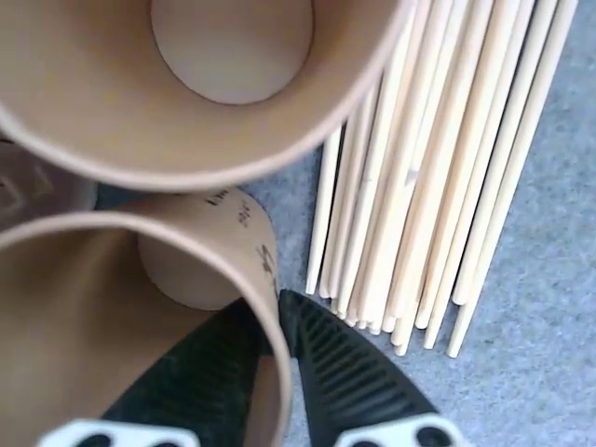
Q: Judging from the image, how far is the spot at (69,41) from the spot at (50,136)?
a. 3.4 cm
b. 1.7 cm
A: a
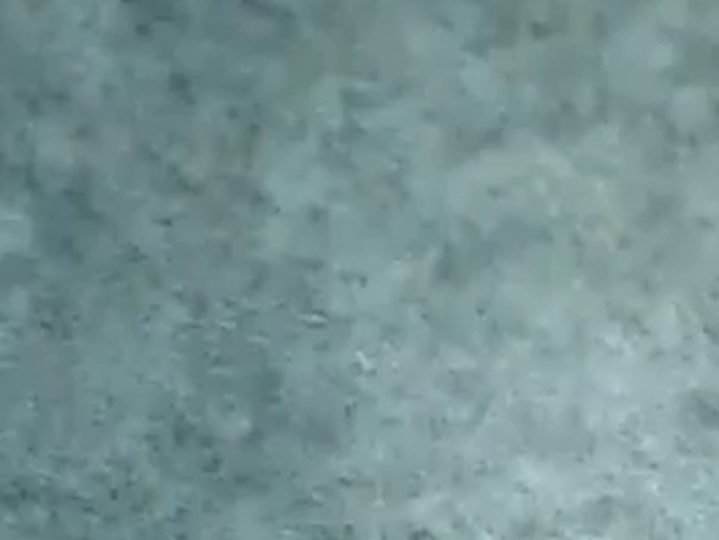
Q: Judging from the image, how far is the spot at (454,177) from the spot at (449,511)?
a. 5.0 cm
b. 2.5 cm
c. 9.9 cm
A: a
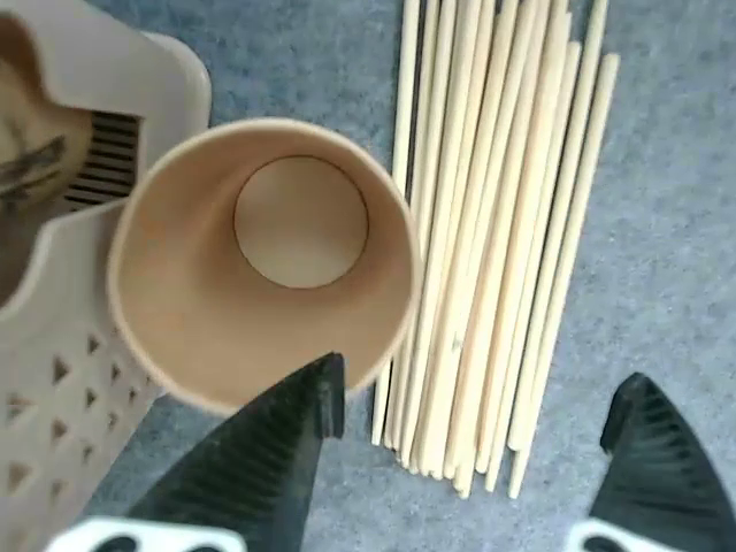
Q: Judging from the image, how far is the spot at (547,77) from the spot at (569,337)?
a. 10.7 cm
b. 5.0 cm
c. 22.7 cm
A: a
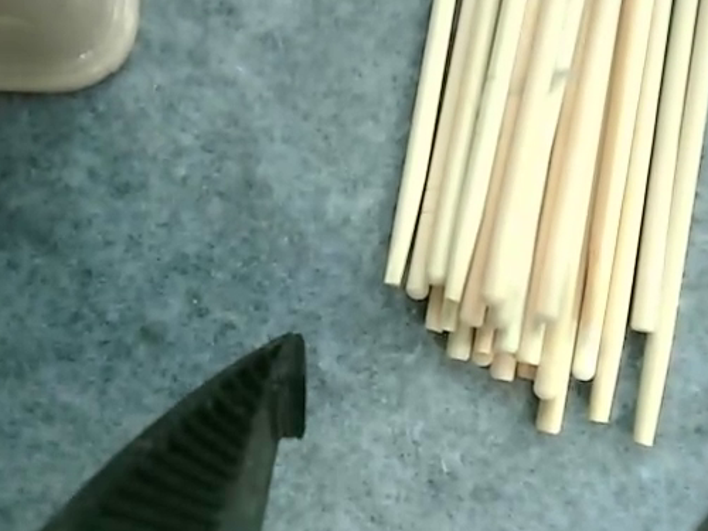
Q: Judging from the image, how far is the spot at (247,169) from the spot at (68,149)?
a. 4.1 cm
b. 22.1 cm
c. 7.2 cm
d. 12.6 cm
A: a
